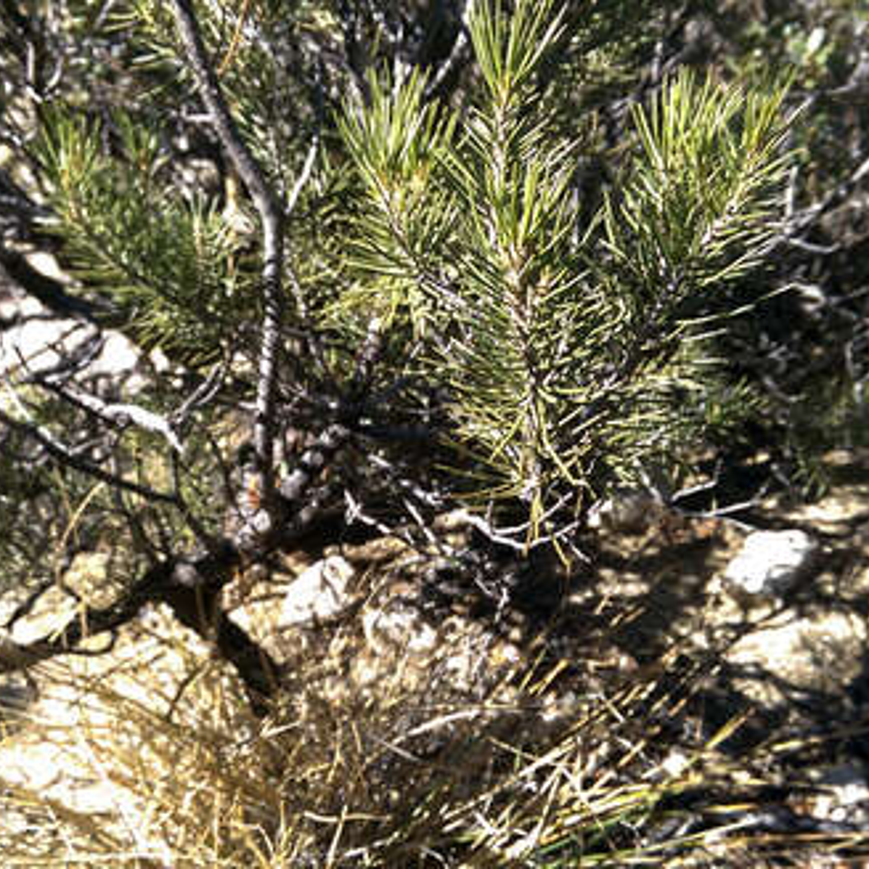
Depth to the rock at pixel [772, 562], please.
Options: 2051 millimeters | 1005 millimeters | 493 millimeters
1005 millimeters
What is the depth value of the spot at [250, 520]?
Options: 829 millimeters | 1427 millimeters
829 millimeters
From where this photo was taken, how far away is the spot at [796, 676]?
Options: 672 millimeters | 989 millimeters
989 millimeters
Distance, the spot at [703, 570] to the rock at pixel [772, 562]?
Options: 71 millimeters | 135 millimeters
71 millimeters
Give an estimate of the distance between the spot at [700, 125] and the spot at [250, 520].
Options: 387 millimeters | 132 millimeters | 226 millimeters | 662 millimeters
387 millimeters
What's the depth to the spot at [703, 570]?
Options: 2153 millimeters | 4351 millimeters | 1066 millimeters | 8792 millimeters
1066 millimeters
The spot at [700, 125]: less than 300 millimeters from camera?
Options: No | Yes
No
